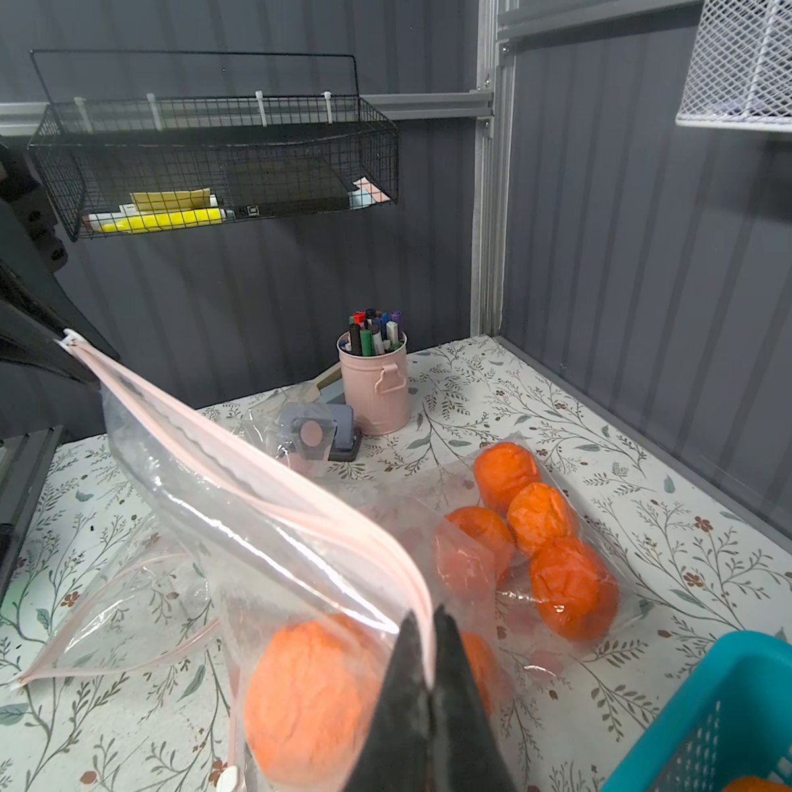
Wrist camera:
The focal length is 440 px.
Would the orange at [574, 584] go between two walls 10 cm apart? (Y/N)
Y.
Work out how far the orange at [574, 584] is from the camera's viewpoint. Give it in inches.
14.3 in.
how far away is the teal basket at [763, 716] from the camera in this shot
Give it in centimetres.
27.5 cm.
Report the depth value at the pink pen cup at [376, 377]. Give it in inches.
22.9 in.
